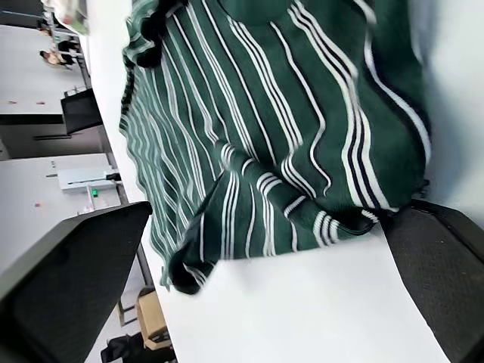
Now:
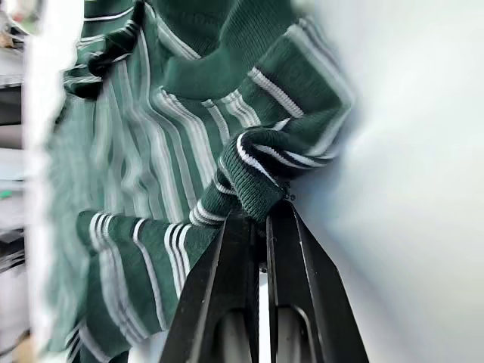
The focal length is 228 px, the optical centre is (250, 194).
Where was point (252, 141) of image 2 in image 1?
moved
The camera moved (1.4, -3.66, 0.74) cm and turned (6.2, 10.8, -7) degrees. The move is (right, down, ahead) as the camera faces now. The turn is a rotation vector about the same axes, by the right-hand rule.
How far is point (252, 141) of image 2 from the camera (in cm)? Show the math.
Same point in image 1: it moved, so can't triangulate
Depth by eye ≈ 7.5 cm
